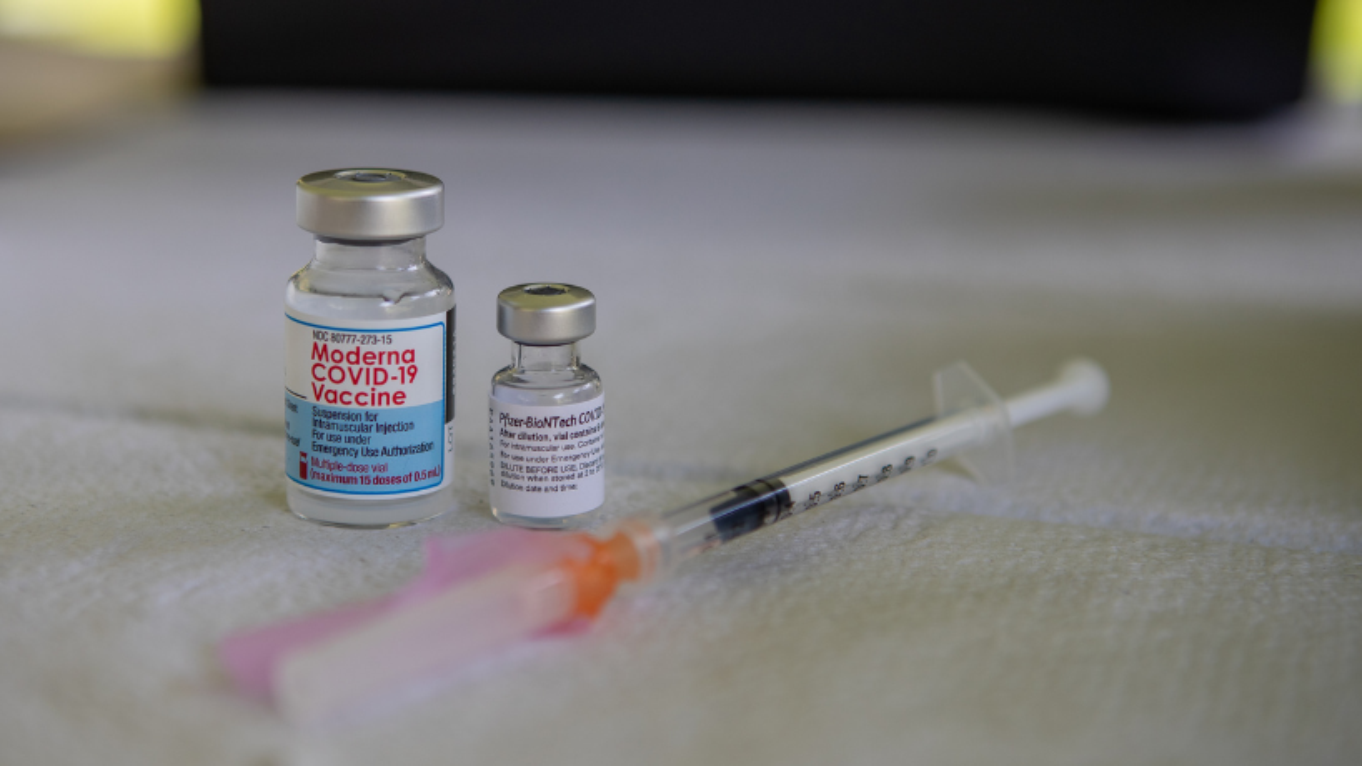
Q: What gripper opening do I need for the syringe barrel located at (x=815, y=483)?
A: 0.7 centimeters
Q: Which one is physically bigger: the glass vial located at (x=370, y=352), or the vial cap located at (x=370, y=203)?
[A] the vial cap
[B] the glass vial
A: B
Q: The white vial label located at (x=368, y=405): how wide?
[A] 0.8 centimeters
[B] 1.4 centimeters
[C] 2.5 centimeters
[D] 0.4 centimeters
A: C
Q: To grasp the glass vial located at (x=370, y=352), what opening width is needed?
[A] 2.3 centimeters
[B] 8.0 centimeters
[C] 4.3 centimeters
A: A
